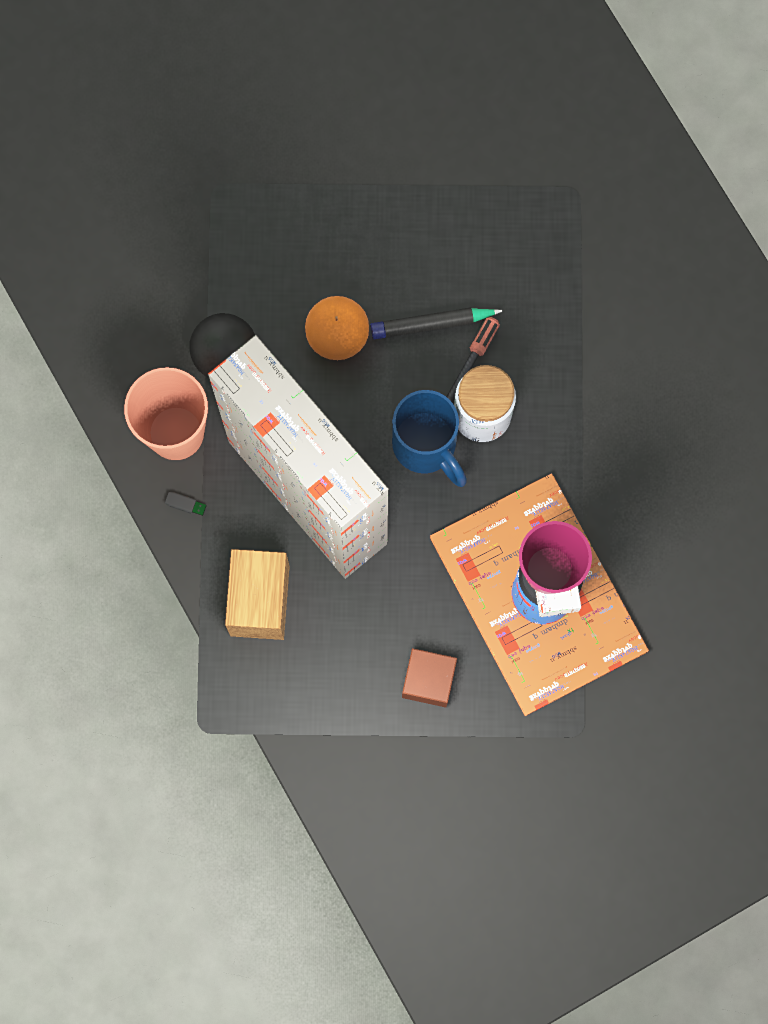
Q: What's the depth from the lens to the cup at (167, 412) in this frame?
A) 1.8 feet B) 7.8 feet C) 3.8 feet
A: B)
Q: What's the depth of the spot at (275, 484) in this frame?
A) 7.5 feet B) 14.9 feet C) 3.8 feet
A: A)
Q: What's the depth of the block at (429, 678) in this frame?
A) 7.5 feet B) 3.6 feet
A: A)
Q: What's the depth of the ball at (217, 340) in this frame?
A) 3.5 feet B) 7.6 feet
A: B)
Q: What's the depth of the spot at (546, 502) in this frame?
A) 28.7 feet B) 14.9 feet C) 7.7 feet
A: C)
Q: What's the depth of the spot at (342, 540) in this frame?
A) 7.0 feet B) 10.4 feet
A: A)
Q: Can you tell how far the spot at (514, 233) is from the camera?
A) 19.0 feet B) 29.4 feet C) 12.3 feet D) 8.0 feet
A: D)
